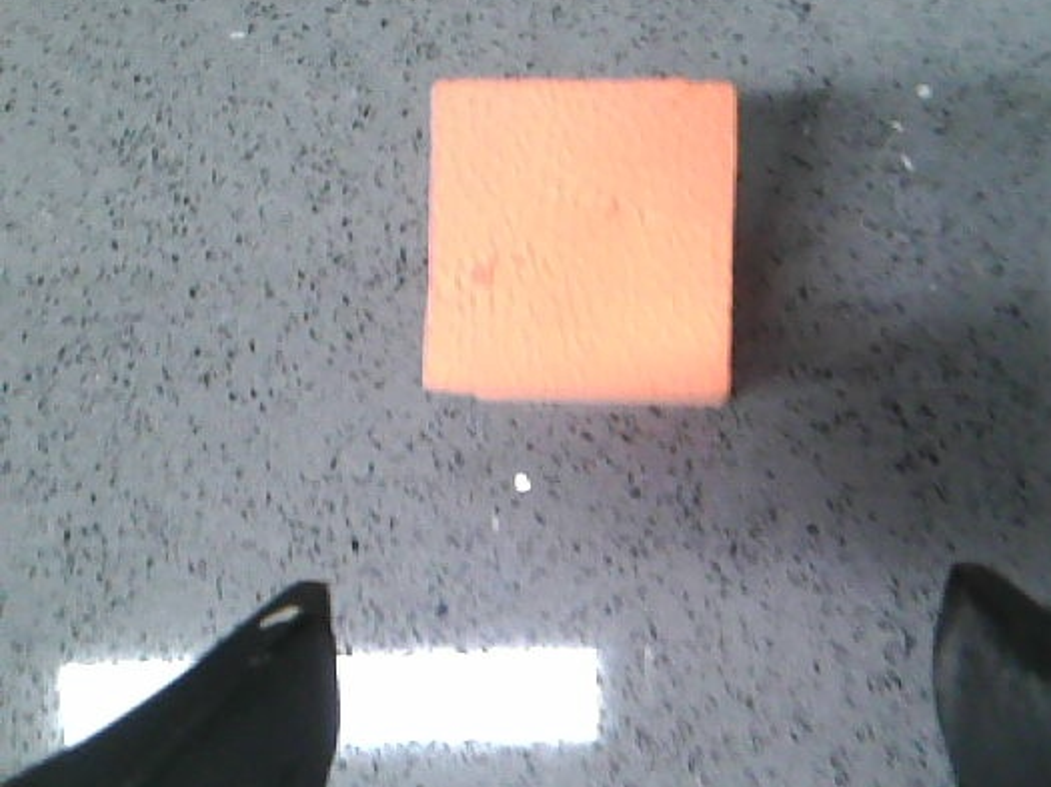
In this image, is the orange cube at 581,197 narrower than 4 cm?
No
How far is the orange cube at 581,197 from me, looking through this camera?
7.5 in
